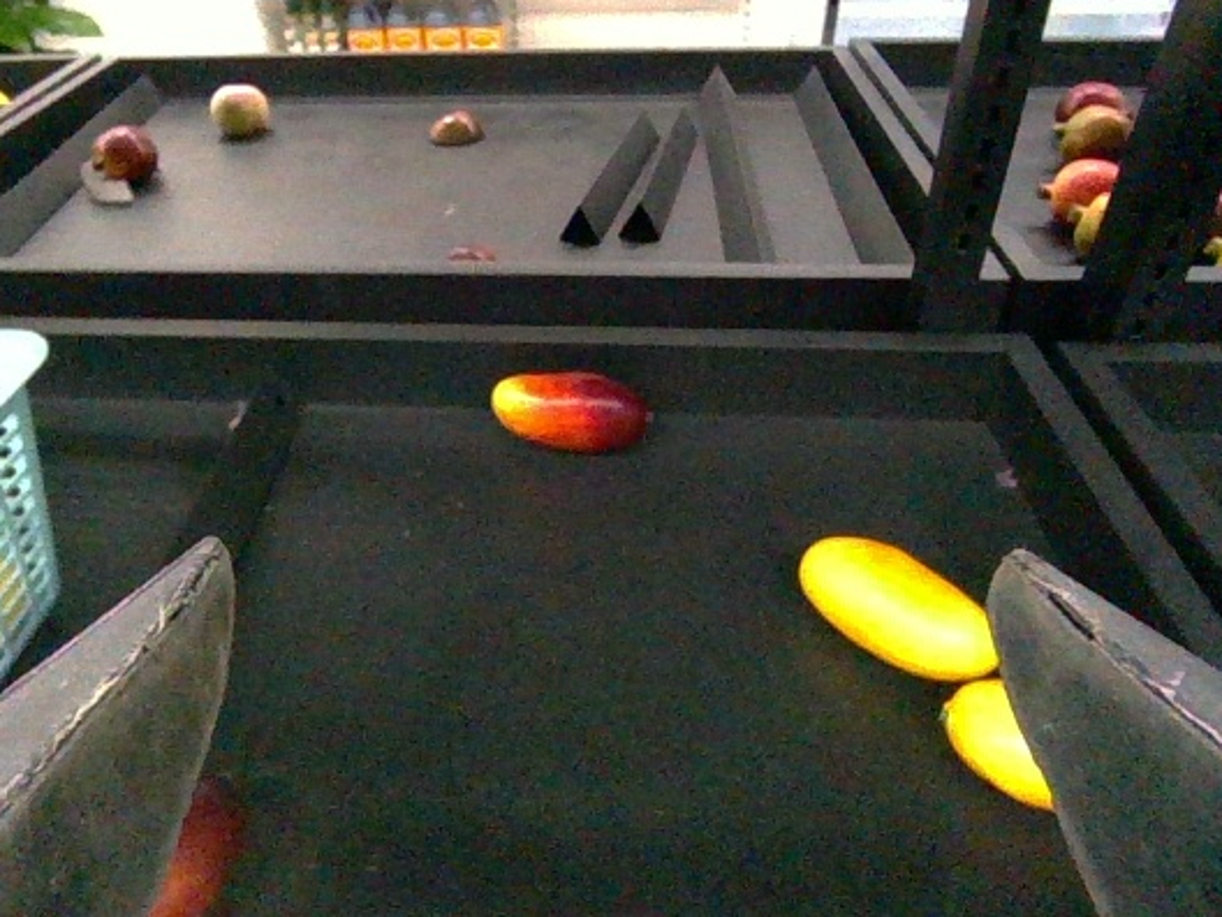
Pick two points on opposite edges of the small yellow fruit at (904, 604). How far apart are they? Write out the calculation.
Real span ≈ 6.7 cm
Opposite edges: (872, 651), (930, 567)
Apparent span = √((930 - 872)² + (651 - 567)²) = 102 px
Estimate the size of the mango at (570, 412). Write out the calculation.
Real span ≈ 13.1 cm
Opposite edges: (494, 412), (651, 412)
Apparent span = 651 - 494 = 157 px
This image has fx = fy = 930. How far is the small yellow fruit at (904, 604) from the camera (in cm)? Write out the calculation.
Distance = focal length × real span / apparent span = 930 × 6.7 / 102 = 61.1 cm
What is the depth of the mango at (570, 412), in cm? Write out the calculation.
Distance = focal length × real span / apparent span = 930 × 13.1 / 157 = 77.6 cm
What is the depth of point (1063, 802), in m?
0.088
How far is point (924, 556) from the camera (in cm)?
65.6
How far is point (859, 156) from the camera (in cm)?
113.4
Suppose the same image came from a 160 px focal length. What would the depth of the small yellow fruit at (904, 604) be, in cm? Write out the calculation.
Distance = focal length × real span / apparent span = 160 × 6.7 / 102 = 10.5 cm
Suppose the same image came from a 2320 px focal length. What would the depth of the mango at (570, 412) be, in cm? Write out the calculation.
Distance = focal length × real span / apparent span = 2320 × 13.1 / 157 = 193.6 cm
